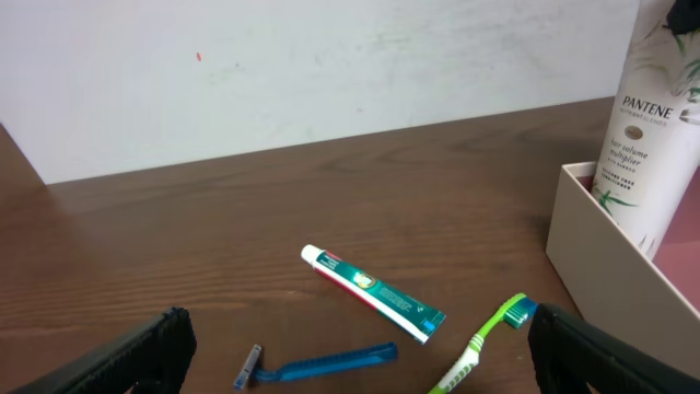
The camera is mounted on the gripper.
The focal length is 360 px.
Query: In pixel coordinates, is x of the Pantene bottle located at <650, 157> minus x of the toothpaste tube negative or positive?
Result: Positive
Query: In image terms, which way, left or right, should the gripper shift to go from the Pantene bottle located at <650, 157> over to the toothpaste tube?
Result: Left
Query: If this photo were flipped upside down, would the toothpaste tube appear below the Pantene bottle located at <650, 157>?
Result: No
